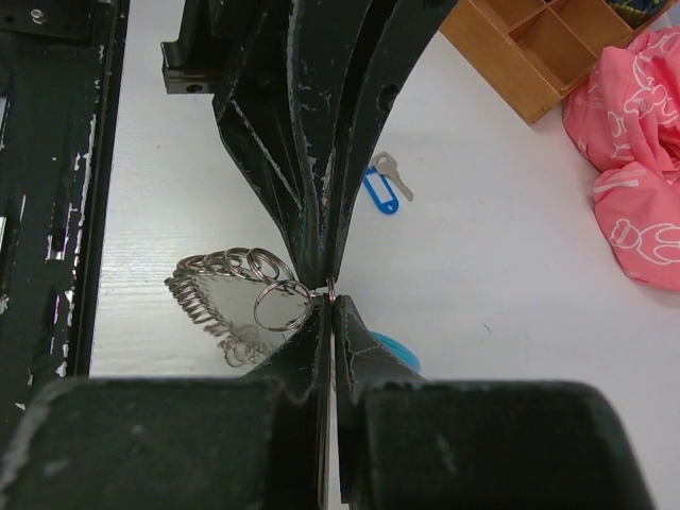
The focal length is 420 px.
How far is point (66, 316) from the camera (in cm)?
27.8
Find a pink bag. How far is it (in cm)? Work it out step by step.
Position in the image: (622, 121)
Opposite edges: (621, 49), (621, 264)
Size in pixels = 264 − 49 = 215 px
Actual size ≈ 20.0 cm
Depth = focal length × actual size ÷ size in pixels = 420 × 20.0 ÷ 215 = 39.1 cm
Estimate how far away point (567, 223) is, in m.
0.417
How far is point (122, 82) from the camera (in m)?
0.344
